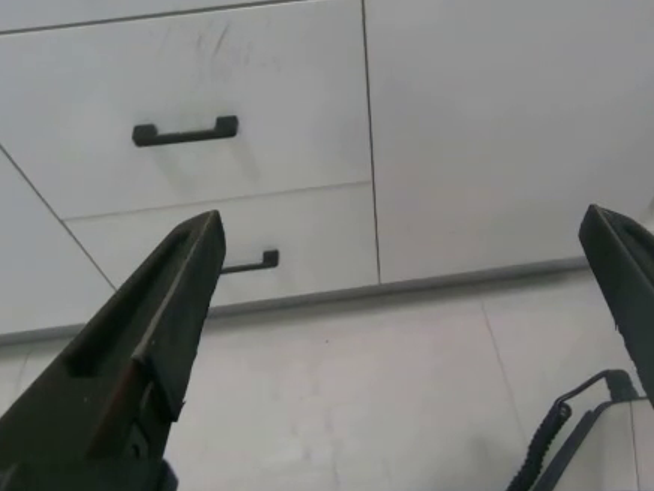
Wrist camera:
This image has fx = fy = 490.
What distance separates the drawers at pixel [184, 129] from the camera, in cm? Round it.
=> around 50 cm
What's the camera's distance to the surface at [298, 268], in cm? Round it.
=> around 69 cm
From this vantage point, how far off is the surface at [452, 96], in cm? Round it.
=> around 49 cm
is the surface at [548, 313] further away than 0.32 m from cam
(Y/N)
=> Y
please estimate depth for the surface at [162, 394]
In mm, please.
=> around 90 mm
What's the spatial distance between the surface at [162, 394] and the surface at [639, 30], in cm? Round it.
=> around 54 cm
